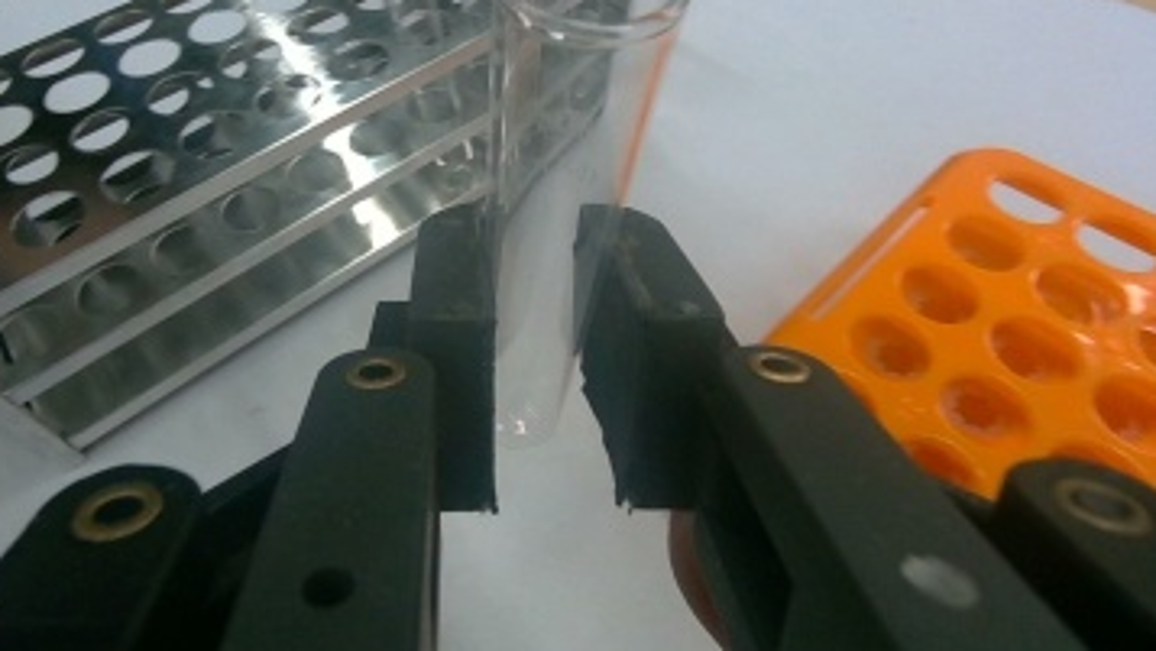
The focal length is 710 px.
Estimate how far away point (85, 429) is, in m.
0.21
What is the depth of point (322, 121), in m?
0.19
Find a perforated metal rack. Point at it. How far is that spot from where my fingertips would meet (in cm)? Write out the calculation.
Where the fingertips would meet: pixel (539, 325), depth ≈ 11.2 cm
Perforated metal rack: pixel (131, 189), depth ≈ 18.2 cm
Ahead = object depth − fingertip depth = 18.2 − 11.2 = 7.0 cm
Right of the fingertips ≈ -10.0 cm
Down from the fingertips ≈ -3.0 cm
Distance = √(ahead² + right² + down²) = √(7.0² + (-10.0)² + (-3.0)²) = 12.6 cm
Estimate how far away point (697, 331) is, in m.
0.08
